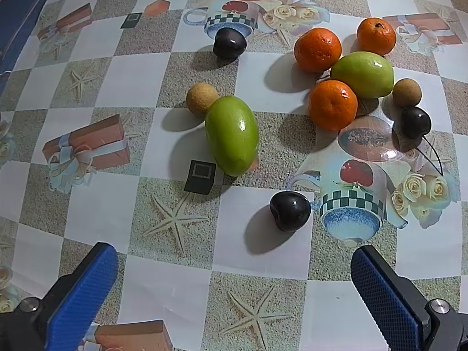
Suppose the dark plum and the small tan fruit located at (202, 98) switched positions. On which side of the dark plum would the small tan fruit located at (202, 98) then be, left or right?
Right

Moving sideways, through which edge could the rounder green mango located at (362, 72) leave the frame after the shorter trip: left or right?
Right

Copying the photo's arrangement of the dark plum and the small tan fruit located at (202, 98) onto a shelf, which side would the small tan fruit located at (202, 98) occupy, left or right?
Left

